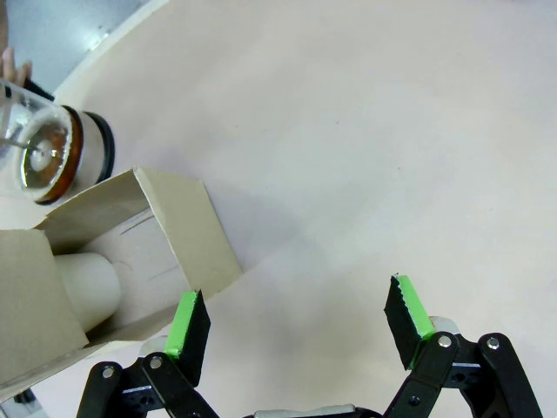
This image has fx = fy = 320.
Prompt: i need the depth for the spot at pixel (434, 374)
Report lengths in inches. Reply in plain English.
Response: From where the picture was taken, the spot at pixel (434, 374) is about 3.0 inches away.

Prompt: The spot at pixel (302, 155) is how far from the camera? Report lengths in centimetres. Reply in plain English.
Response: The spot at pixel (302, 155) is at a depth of 24.2 centimetres.

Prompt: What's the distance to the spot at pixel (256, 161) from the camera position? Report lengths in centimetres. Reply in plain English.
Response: The spot at pixel (256, 161) has a depth from the camera of 24.7 centimetres.

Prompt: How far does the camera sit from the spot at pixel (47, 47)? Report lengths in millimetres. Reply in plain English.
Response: The depth of the spot at pixel (47, 47) is 1351 millimetres.

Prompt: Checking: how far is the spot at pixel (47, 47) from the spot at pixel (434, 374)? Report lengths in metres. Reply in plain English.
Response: The spot at pixel (434, 374) lies at a distance from the spot at pixel (47, 47) of about 2.197 metres.

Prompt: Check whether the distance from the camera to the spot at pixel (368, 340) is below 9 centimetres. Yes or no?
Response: no

